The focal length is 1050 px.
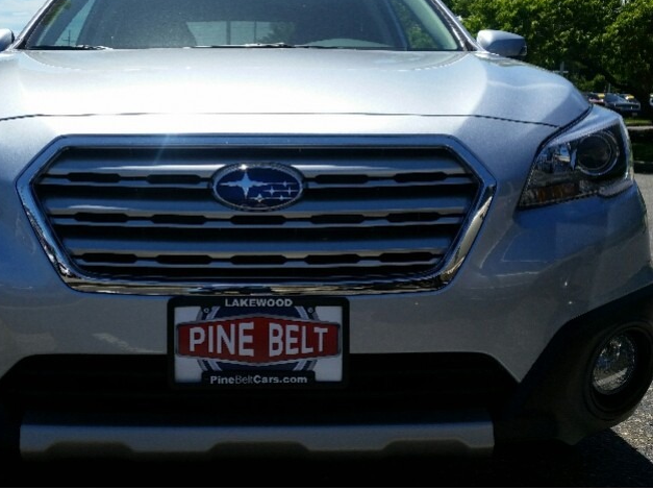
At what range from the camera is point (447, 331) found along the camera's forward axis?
7.74 ft

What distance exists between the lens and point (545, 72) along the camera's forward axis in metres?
3.12

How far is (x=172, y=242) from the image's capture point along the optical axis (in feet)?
7.58

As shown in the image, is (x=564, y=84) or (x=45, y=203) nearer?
(x=45, y=203)

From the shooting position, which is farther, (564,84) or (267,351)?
(564,84)

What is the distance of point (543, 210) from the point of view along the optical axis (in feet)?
8.11

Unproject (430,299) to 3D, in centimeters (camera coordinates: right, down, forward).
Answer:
(23, 12, 235)

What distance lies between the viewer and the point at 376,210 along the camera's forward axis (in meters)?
2.37

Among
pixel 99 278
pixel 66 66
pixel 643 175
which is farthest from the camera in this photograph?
pixel 643 175

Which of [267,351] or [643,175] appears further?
[643,175]

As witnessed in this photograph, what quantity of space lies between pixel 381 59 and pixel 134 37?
3.26 ft

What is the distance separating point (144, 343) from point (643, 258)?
122cm

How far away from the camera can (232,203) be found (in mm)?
2322

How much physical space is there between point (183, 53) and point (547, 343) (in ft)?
4.57

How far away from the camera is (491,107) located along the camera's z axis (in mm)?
2599

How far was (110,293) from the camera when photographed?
229 centimetres

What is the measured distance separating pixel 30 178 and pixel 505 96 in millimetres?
1211

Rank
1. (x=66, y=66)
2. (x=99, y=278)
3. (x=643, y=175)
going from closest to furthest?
1. (x=99, y=278)
2. (x=66, y=66)
3. (x=643, y=175)

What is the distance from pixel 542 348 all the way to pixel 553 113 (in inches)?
24.3

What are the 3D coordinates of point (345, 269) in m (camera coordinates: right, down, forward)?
(0.04, 0.05, 2.36)

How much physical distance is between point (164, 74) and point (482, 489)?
1381mm

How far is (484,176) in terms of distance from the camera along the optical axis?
2420 millimetres

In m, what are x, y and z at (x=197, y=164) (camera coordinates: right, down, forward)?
(-0.29, -0.18, 2.34)
